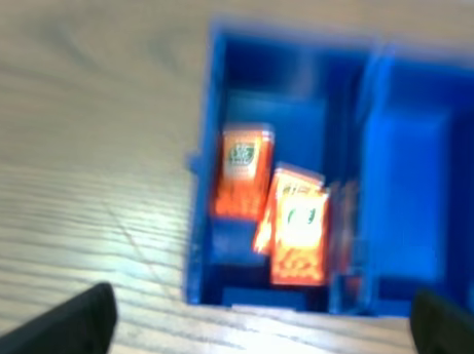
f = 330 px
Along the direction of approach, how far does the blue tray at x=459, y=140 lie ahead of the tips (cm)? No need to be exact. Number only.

19

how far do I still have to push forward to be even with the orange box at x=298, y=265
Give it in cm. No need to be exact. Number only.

11

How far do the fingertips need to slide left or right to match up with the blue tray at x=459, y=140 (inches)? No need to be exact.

6 to the right

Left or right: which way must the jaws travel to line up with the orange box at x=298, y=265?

right

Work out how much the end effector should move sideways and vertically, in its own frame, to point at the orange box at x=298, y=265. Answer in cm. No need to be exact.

2 to the right, 8 down

